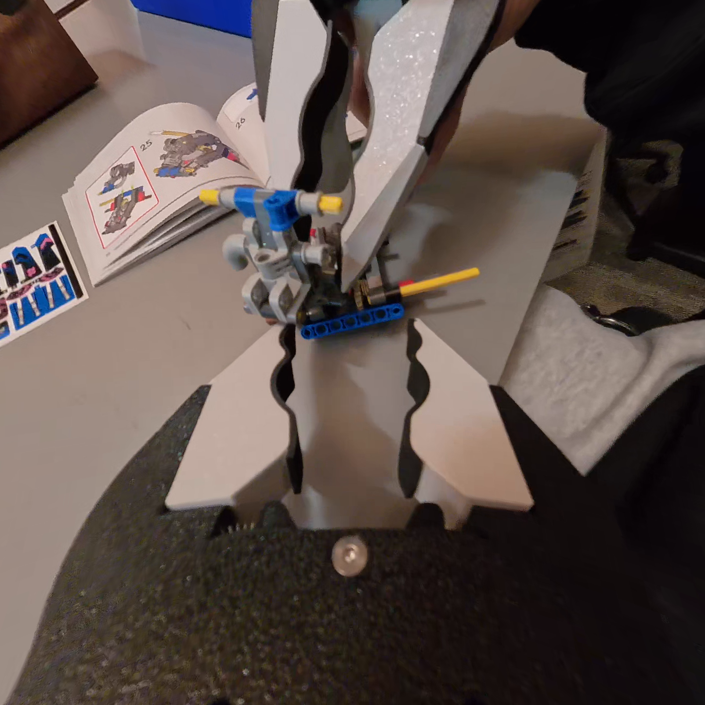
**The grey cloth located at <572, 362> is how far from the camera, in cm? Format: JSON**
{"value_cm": 21.3}

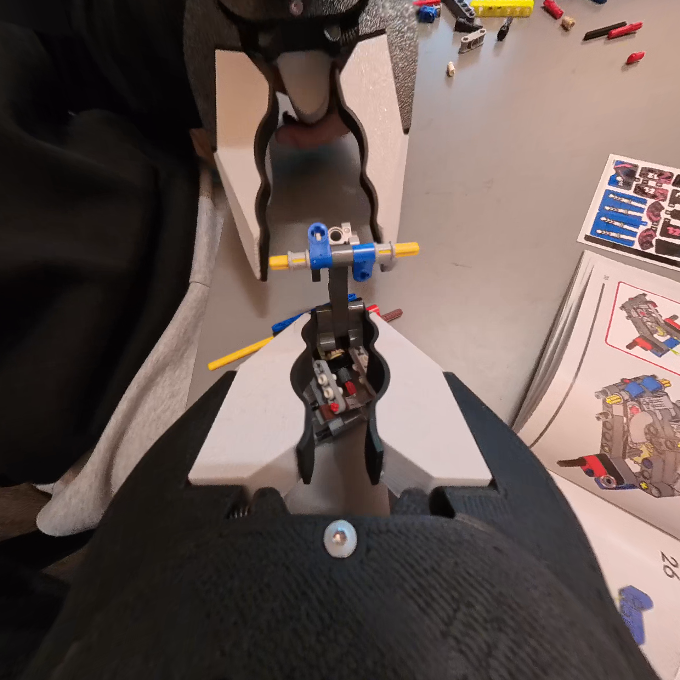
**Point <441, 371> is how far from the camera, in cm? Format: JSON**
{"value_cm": 9.5}

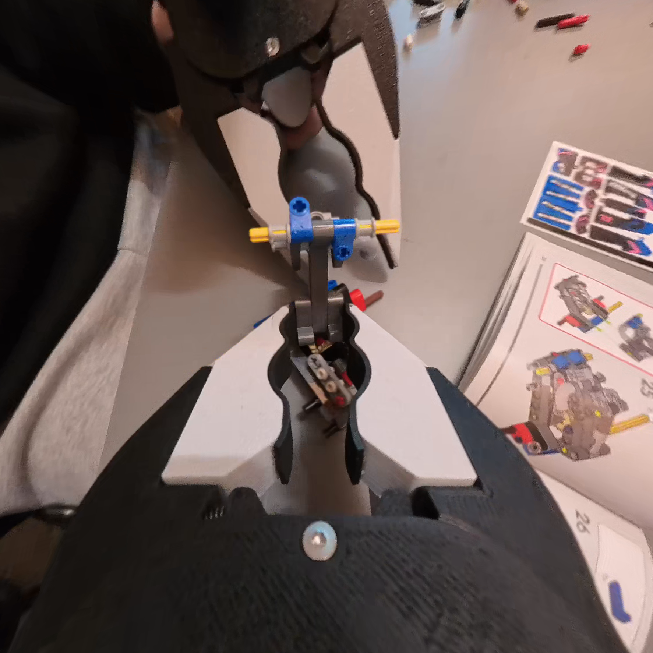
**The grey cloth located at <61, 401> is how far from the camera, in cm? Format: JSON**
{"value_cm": 22.1}

